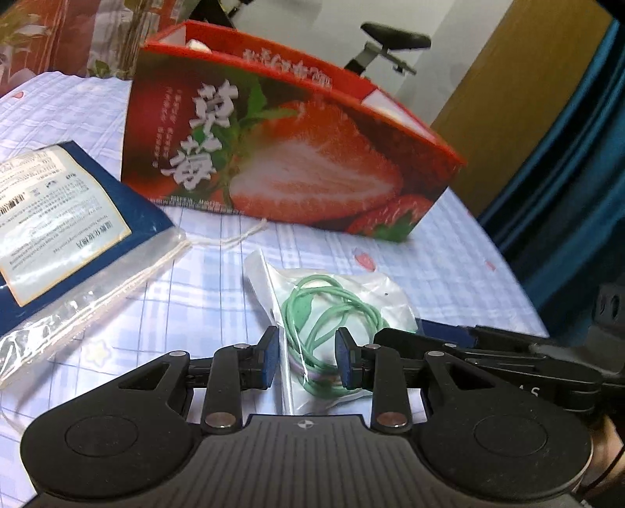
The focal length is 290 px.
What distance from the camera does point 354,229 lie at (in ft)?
0.979

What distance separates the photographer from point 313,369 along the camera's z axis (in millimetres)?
155

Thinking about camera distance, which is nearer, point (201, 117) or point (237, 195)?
point (201, 117)

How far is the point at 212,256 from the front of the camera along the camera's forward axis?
0.683 feet

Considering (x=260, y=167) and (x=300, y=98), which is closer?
(x=300, y=98)

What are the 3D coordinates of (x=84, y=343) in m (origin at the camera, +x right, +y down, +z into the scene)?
(-0.125, 0.044, 0.125)

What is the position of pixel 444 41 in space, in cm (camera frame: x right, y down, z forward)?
(54.7, -88.5, 80.7)

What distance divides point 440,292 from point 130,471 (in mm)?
326

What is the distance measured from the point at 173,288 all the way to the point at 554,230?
801 mm

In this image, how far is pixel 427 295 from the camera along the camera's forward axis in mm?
291

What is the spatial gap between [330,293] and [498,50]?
800mm

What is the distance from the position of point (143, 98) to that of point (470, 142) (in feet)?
2.664

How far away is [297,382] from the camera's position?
0.491 ft

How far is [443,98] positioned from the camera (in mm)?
704

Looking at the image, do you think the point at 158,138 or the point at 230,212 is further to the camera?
the point at 230,212

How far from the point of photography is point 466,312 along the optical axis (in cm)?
30.5

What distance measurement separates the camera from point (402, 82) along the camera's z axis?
107.9 cm

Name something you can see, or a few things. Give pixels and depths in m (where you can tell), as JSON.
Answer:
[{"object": "teal curtain", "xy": [566, 175]}, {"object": "dark blue labelled pack", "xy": [59, 218], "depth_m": 0.130}, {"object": "white drawstring", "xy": [235, 239], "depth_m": 0.225}, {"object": "bike saddle", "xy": [394, 40], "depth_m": 0.709}, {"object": "red strawberry box", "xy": [292, 164], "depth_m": 0.220}, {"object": "clear plastic bag", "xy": [344, 289]}]
